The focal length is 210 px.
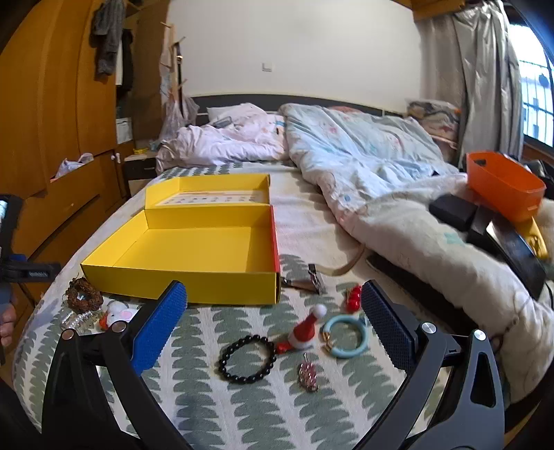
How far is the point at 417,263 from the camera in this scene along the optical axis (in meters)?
0.278

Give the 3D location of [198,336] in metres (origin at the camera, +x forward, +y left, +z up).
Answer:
(0.236, 0.096, -0.147)

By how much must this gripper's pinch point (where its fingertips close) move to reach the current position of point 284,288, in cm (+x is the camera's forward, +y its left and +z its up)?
(18.2, -1.6, -6.3)

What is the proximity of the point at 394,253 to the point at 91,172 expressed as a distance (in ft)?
4.743

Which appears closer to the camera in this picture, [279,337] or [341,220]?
[279,337]

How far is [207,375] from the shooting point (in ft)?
0.626

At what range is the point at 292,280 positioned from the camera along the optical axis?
0.333 meters

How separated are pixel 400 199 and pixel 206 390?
47.6 centimetres

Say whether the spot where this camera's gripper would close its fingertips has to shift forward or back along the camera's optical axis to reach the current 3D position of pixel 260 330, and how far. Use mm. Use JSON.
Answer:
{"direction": "forward", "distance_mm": 118}

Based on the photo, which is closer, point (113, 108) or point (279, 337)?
point (279, 337)

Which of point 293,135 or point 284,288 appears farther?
point 293,135

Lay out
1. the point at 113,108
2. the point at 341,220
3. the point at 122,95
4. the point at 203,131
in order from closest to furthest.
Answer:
the point at 341,220
the point at 203,131
the point at 113,108
the point at 122,95

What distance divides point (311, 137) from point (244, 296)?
1.020 metres

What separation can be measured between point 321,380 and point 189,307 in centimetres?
20.4

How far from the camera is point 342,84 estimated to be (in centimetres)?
160.9

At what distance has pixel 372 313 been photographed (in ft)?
0.299

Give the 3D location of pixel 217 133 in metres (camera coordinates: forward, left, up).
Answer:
(1.055, 0.299, 0.477)

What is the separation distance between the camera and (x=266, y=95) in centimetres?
159.6

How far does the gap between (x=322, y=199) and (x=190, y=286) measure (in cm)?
47.4

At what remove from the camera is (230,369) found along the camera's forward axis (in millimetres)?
201

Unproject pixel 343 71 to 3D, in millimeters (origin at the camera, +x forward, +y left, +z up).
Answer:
(1552, -655, 1398)

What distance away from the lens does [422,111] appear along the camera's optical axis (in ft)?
4.563

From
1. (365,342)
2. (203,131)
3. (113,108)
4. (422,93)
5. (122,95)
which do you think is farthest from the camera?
(422,93)

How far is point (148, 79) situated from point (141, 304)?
193.2 centimetres

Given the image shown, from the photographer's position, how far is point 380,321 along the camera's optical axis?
0.082m

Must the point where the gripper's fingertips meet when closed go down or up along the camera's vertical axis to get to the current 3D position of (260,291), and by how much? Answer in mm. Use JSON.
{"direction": "down", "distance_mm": 53}

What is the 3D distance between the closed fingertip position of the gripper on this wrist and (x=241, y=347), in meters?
0.157
